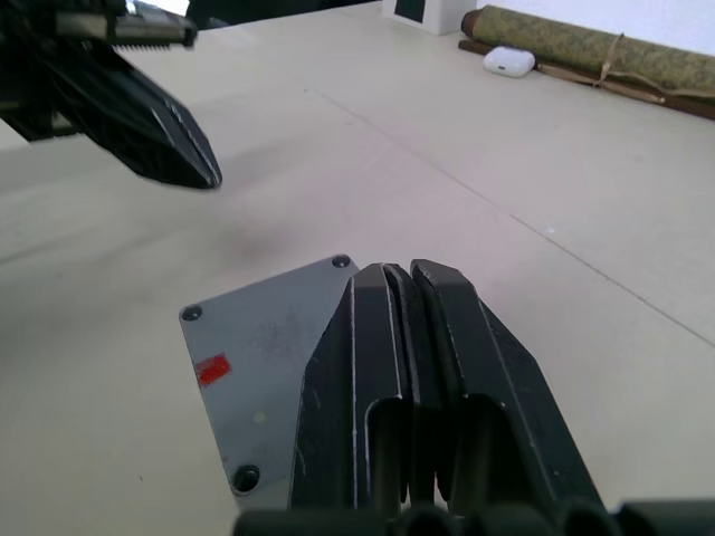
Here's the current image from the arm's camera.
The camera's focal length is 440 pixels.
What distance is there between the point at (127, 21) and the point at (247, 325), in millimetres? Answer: 132
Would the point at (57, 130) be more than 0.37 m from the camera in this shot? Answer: no
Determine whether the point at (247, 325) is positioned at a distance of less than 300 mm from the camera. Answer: yes
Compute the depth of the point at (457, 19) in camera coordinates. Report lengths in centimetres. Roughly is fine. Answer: 62
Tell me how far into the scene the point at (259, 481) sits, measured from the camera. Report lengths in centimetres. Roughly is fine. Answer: 11
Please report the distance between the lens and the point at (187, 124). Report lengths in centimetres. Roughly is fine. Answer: 15
